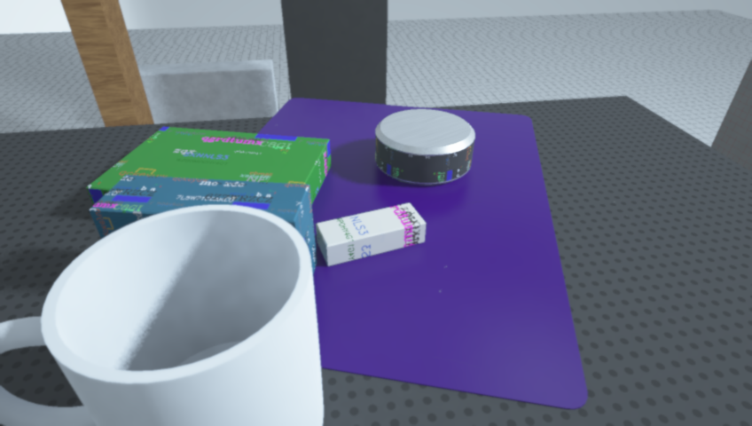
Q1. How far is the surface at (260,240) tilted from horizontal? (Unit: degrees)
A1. 90

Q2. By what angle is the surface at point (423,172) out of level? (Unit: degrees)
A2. 90

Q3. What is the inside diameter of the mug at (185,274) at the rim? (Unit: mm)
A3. 80

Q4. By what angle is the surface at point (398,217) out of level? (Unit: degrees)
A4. 0

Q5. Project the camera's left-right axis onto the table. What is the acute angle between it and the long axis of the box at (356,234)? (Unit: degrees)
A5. 22

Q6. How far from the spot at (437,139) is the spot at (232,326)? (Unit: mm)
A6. 220

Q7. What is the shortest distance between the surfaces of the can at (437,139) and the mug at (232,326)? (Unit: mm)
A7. 182

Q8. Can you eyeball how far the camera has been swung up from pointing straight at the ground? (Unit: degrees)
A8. 55

